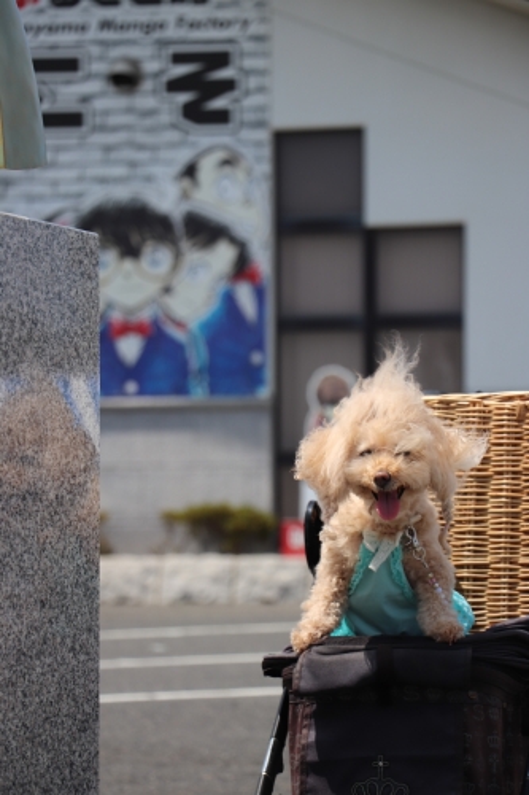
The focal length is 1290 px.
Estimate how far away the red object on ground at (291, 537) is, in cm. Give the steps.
Edges: (292, 518), (292, 555)
Physical size ≈ 37.4 cm
Apparent size = 555 - 518 = 37 px
Depth = focal length · physical size / apparent size = 1290 · 37.4 / 37 = 1303.9 cm
